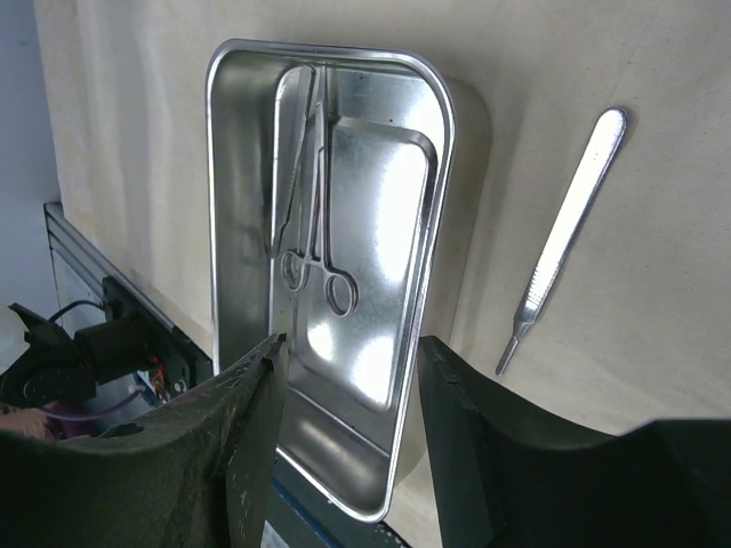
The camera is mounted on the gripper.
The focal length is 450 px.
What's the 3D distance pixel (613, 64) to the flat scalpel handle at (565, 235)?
6.3 centimeters
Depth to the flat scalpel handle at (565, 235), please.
17.9 centimeters
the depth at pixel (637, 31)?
14.7 centimeters
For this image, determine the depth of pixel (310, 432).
30.8 centimeters
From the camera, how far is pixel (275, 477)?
39.5 centimeters
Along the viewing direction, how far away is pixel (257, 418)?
9.9 centimeters
